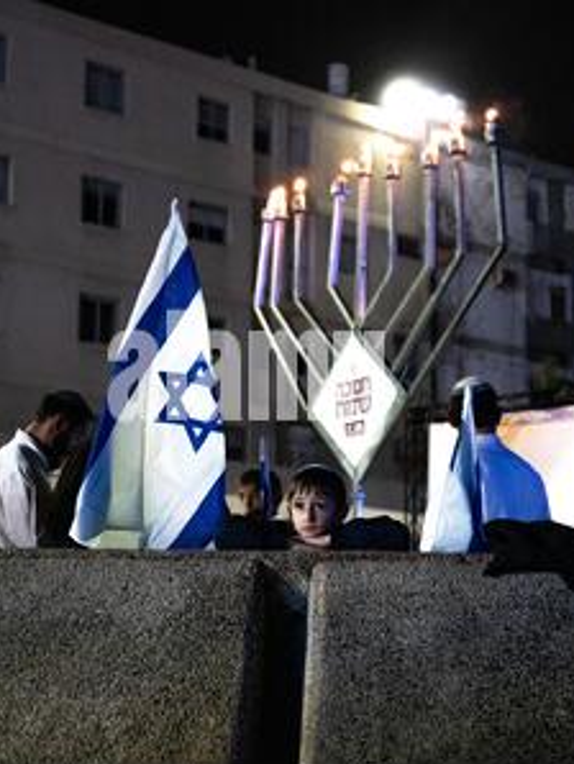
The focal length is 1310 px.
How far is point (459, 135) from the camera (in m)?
9.477
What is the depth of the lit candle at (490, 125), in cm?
972.7
